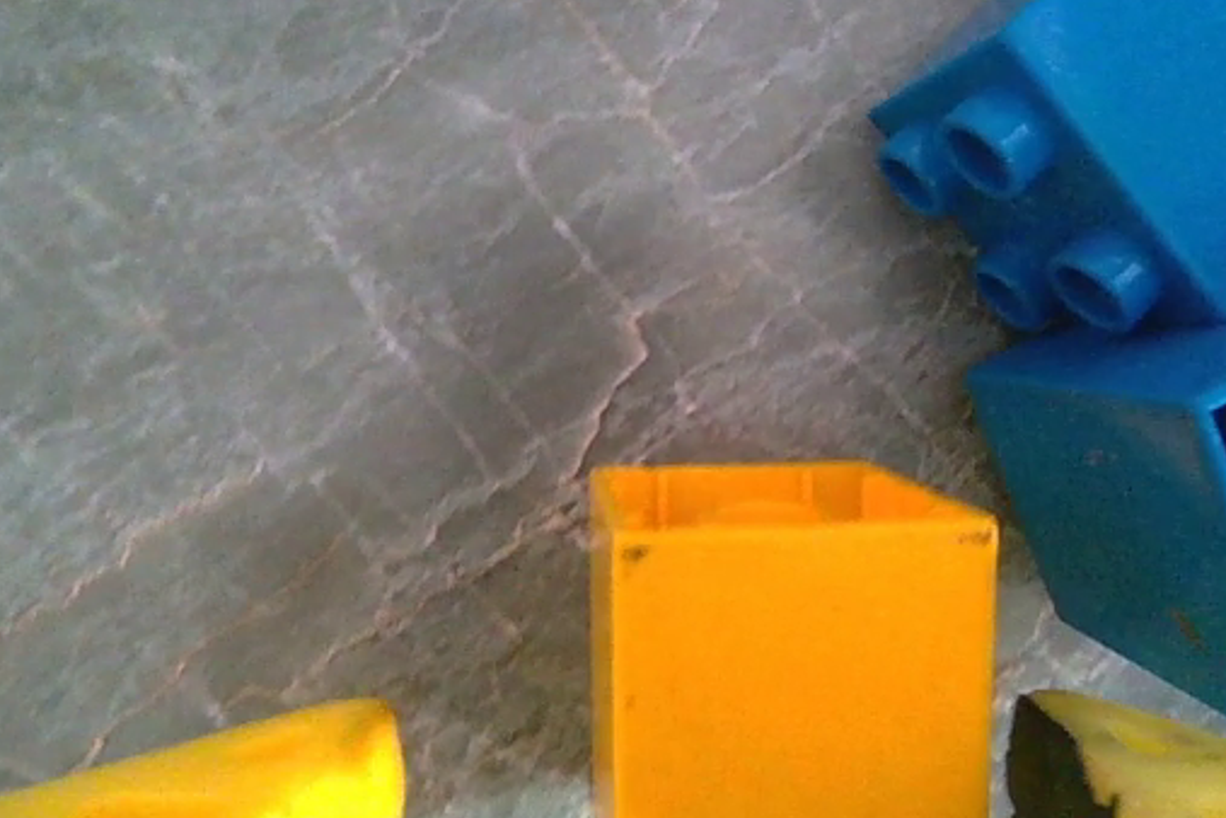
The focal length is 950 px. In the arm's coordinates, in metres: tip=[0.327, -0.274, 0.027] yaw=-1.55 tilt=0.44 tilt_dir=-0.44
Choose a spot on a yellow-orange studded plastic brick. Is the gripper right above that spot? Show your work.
Yellow-orange studded plastic brick: pixel (796, 613)
Where the gripper would land: (696, 744)
Error right in the picture ≈ 0.005 m
Error up in the picture ≈ 0.019 m
Picture right, in the arm's axes = (cos(yaw), sin(yaw)) = (cos(-1.55), sin(-1.55)) = (0.021, -1.000)
Picture up, in the arm's axes = (-sin(yaw), cos(yaw)) = (1.000, 0.021)
Move = error right × picture right + error up × picture up = 0.005 × (0.021, -1.000) + 0.019 × (1.000, 0.021) = (0.019, -0.005) m
Goal = tip + move = (0.327, -0.274) + (0.019, -0.005) = (0.346, -0.279) m
Length of the move = √(0.019² + (-0.005)²) = 0.01965 m
Lined up (within 0.02 m)? 0.01965 < 0.02, so yes
